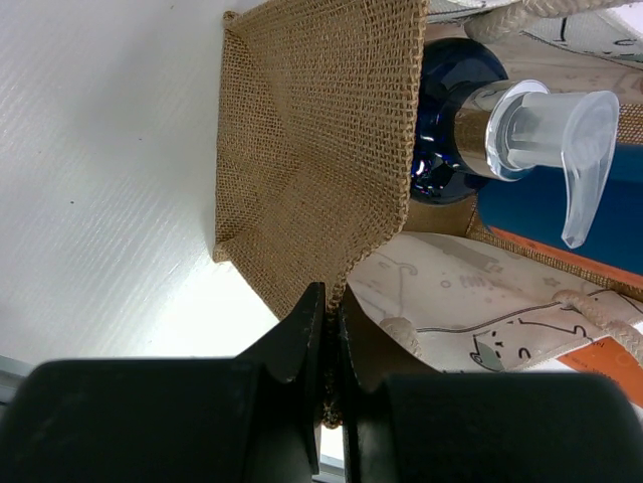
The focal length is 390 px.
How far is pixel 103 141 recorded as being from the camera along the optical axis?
0.668 ft

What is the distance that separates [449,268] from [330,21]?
0.471 ft

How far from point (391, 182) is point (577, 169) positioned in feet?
0.151

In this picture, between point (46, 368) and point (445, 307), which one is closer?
point (46, 368)

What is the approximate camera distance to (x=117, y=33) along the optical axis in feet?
0.635

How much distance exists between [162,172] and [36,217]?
2.59 inches

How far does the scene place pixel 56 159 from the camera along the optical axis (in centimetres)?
19.7

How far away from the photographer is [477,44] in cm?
12.3

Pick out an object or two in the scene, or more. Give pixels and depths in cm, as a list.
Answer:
- dark-capped bottle [452, 111]: 11.2 cm

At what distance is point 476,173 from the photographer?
11.5 centimetres

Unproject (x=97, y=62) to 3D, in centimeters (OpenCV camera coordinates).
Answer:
(-11.4, -8.9, 19.3)

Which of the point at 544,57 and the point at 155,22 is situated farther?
the point at 155,22

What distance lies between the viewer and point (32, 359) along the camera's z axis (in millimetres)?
216

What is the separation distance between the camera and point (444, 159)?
121 mm

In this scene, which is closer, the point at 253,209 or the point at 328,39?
the point at 328,39

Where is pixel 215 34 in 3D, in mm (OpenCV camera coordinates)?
(-61, -113, 213)

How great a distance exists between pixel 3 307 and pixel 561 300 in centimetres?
28.8

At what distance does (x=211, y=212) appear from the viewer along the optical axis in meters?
0.240
